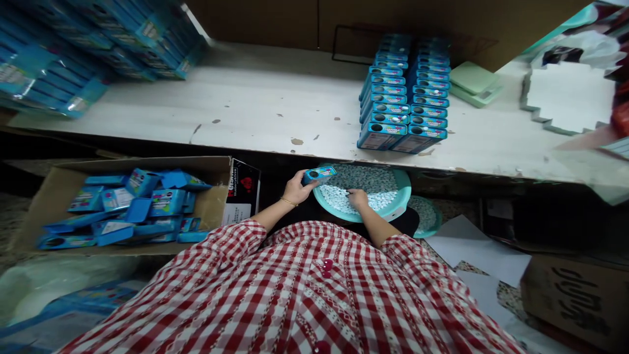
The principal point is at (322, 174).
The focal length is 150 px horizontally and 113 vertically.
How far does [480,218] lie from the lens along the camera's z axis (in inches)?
41.24

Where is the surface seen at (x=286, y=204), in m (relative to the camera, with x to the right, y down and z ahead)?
(-0.082, 0.089, 0.349)

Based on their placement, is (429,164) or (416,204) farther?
(416,204)

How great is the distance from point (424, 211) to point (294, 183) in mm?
916

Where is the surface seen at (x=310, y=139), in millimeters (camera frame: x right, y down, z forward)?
(-32, -127, 419)

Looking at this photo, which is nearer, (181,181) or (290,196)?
(290,196)

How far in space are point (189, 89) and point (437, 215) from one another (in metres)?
1.36

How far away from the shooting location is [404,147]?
38.4cm

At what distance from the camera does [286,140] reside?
415mm

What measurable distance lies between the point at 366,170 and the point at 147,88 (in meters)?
0.75

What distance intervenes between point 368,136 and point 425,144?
138mm

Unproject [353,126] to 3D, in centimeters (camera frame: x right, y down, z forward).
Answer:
(8.8, -18.3, 43.6)

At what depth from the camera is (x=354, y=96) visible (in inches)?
18.72

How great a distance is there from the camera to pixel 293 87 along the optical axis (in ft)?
1.55

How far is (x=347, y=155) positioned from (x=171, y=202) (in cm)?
54.7

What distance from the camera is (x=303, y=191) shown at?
373 millimetres

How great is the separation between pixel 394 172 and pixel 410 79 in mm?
349

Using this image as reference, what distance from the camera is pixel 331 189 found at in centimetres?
53.6

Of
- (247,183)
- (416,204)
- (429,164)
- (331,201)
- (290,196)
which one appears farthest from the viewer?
(416,204)

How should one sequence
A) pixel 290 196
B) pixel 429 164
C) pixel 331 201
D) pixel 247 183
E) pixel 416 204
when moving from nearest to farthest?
pixel 290 196 → pixel 429 164 → pixel 247 183 → pixel 331 201 → pixel 416 204

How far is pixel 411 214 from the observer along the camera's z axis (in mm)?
564

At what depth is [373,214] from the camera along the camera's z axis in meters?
0.40

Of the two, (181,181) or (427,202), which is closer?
(181,181)
